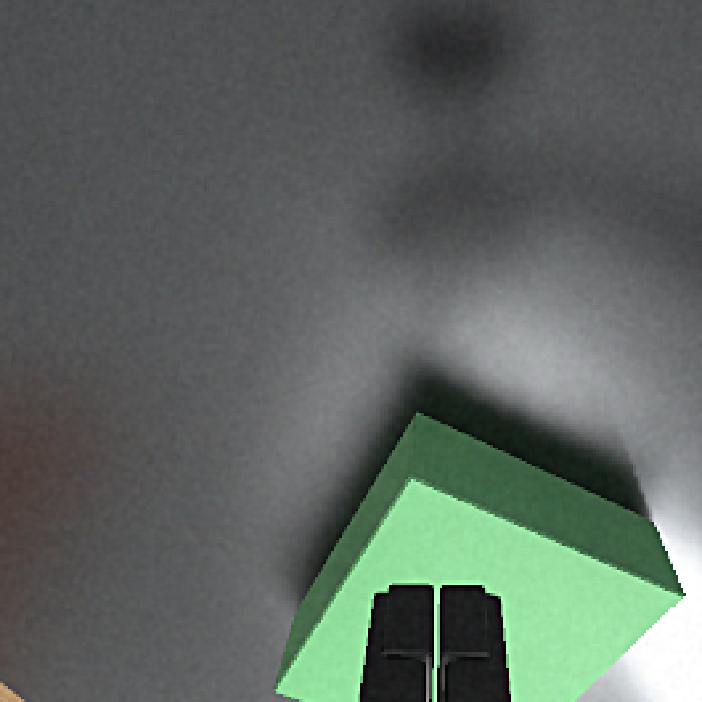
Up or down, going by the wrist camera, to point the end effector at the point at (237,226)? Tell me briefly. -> Up, toward the point at (237,226).
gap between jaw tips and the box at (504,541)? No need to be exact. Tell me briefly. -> roughly 7 cm
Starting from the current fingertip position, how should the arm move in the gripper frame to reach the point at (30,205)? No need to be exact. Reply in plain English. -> 12 cm left, 6 cm up and 9 cm forward in the gripper frame.
